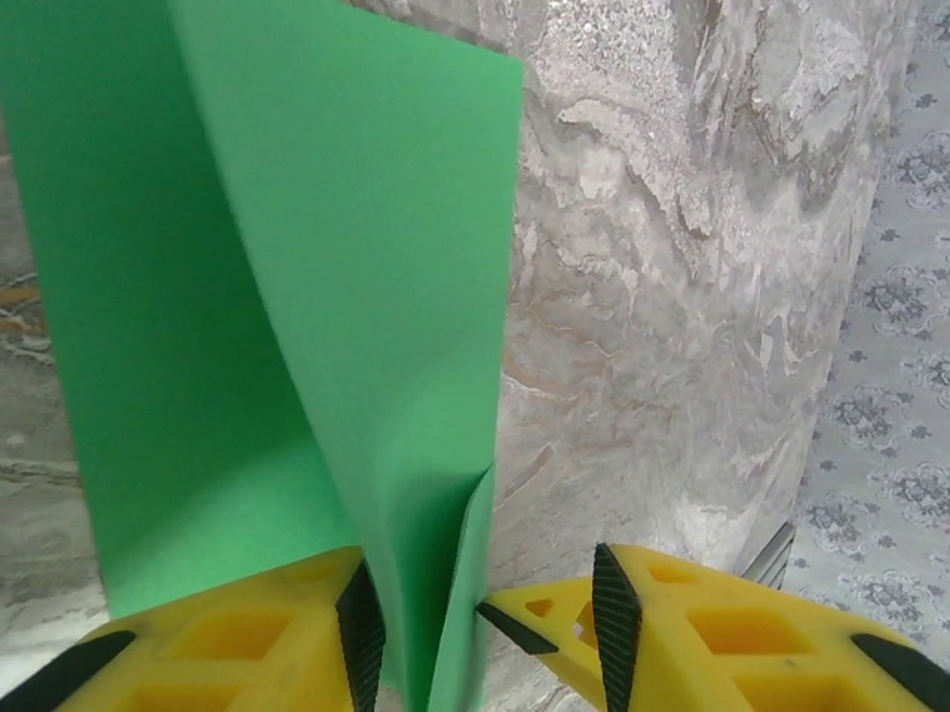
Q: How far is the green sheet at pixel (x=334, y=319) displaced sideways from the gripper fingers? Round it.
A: Left 1 in
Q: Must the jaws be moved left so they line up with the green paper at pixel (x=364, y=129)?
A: Yes
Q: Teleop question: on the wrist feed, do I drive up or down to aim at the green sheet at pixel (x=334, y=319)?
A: Up
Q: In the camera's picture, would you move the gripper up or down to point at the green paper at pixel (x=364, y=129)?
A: Up
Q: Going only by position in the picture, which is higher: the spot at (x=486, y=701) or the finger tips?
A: The finger tips
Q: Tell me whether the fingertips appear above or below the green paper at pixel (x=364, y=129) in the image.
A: Below
